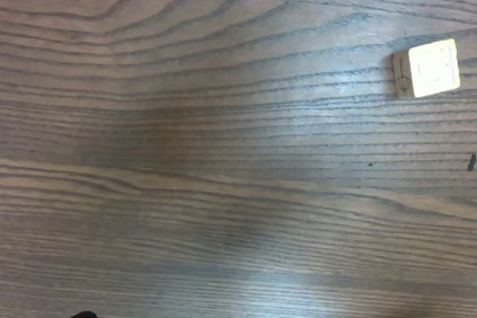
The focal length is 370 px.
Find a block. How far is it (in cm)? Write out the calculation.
Location: (425, 65)
Edge pixels: (395, 76), (456, 63)
Apparent size = √((456 − 395)² + (76 − 63)²) = 62 px
Actual size ≈ 3.8 cm
Depth = focal length × actual size ÷ apparent size = 370 × 3.8 ÷ 62 = 22.7 cm
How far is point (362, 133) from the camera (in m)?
0.264
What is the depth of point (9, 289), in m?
0.280
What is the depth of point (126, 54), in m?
0.240
